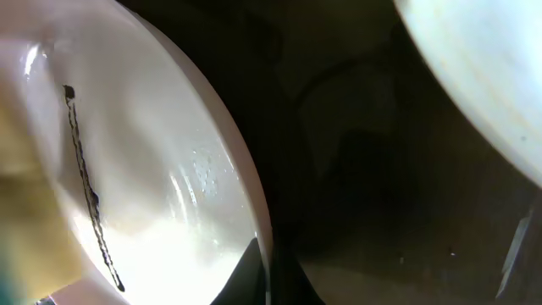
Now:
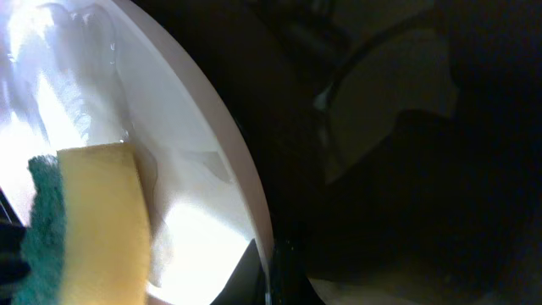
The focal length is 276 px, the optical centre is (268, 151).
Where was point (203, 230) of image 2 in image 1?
[170, 274]
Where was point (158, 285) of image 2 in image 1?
out of view
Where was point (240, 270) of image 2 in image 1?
on the gripper
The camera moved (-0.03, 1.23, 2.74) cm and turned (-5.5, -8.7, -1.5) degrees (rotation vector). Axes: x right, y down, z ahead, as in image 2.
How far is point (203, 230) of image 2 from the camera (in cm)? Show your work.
In image 1: (170, 274)
Lens distortion: small
Without the rotation = (170, 274) rotated by (5.5, 8.7, 1.5) degrees = (215, 237)
Shift in x = 215 − 203 = 12 px
Pixels from centre = 215 − 268 = -53 px
Depth = (focal length × move right − pixels from centre × move ahead) / shift = (276 × (-0.03) − (-53) × 2.74) / 12 = (-8.28 − (-145.22)) / 12 = 136.94 / 12 = 11.4 cm
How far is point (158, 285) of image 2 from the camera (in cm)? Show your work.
In image 1: out of view, so can't triangulate
Depth by eye ≈ 13.8 cm
